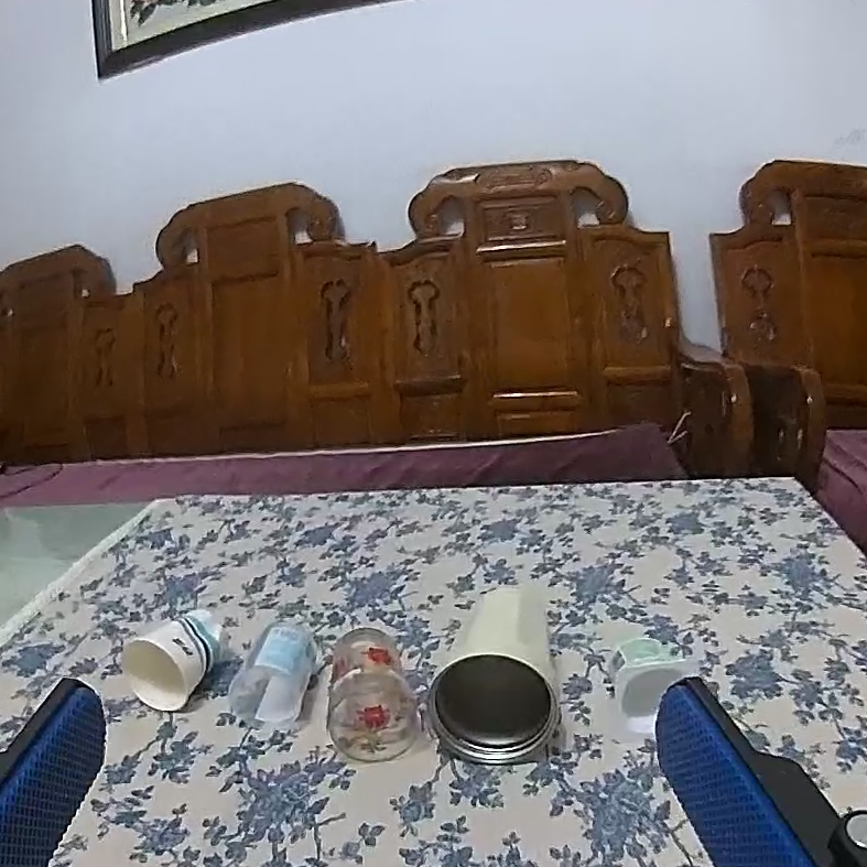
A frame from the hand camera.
Is the breadth of the paper cup located at <174, 658> smaller than 0.1 m? Return JSON.
=> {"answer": true}
Guess how far the paper cup located at <174, 658> is from the lens. Answer in m. Return JSON.
=> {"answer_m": 0.533}
